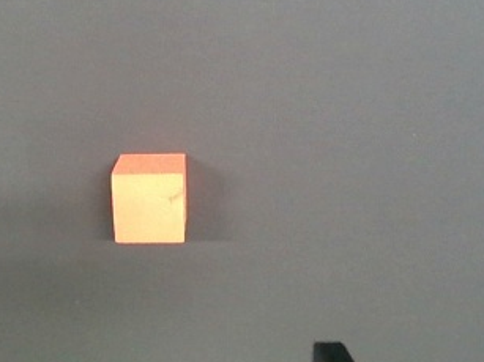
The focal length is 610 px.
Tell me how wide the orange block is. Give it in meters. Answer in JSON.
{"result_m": 0.061}
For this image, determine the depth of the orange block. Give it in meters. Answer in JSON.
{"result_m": 0.512}
